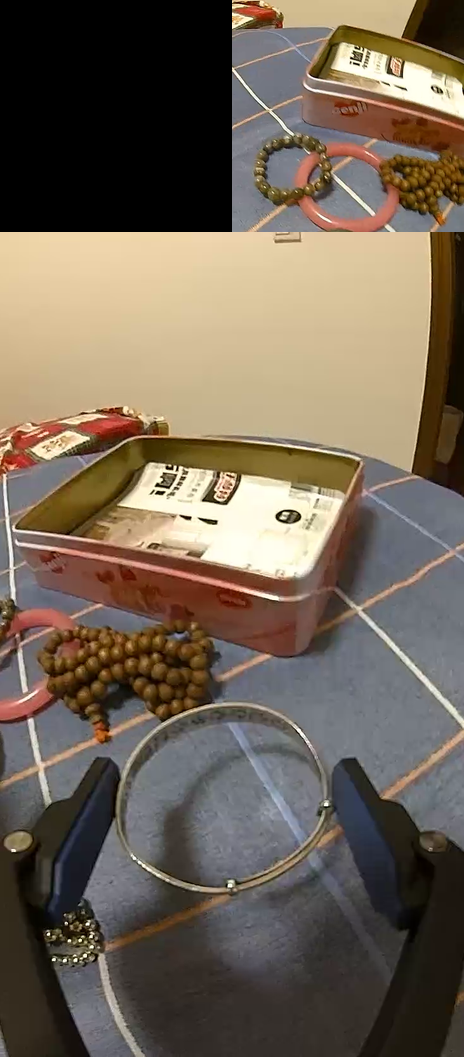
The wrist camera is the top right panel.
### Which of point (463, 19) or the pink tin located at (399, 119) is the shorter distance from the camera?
the pink tin located at (399, 119)

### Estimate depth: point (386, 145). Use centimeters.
20.7 cm

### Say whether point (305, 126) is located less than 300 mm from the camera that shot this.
yes

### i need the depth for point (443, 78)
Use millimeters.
318 mm

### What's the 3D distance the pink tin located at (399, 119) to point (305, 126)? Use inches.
3.2 in

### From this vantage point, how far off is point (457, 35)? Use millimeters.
2750 mm

